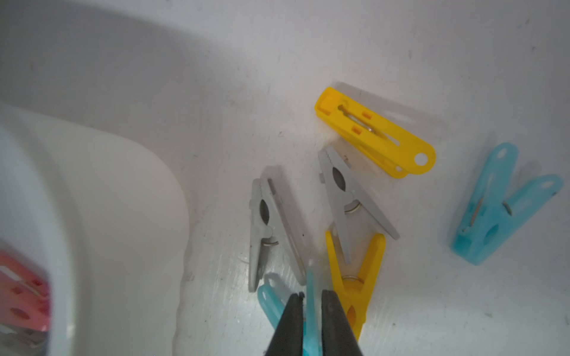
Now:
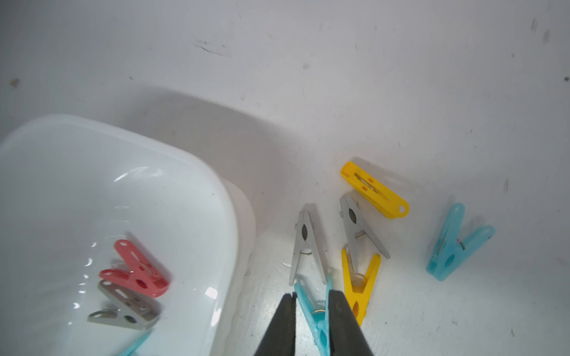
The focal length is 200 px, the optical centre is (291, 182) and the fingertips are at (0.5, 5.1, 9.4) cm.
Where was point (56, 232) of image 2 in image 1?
out of view
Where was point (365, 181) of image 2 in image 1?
[356, 117]
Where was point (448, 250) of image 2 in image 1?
[489, 219]
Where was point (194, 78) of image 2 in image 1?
out of view
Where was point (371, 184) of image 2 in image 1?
[367, 123]
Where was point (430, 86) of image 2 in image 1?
out of view
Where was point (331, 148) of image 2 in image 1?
[299, 76]
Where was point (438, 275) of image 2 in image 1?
[472, 256]
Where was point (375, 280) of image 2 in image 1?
[378, 272]
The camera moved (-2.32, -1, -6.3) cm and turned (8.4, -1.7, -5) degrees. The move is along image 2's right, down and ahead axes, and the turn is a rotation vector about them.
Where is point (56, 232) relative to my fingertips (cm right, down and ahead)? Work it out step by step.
In image 1: out of view, so can't triangulate
Depth: about 16.4 cm
Right of the camera: about -19.4 cm
Down from the camera: about 3.8 cm
From the fingertips = (right, down, depth) - fingertips = (-19.4, 3.8, 16.4) - (0.5, 5.1, 9.4) = (-19.9, -1.3, 7.0) cm
Is that point where the fingertips would close? no
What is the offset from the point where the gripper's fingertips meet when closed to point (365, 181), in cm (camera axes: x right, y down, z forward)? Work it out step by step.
In image 1: (356, 117)
Lens distortion: small, but non-square pixels can throw off triangulation
Depth: about 15.9 cm
Right of the camera = (x - centre x) * depth / focal length = (365 - 291) * 15.9 / 200 = 5.9 cm
Down from the camera = (y - centre y) * depth / focal length = (181 - 182) * 15.9 / 200 = -0.1 cm
From the fingertips = (right, down, depth) - fingertips = (5.9, -0.1, 15.9) - (0.5, 5.1, 9.4) = (5.4, -5.2, 6.5) cm
Is that point where the fingertips would close? no
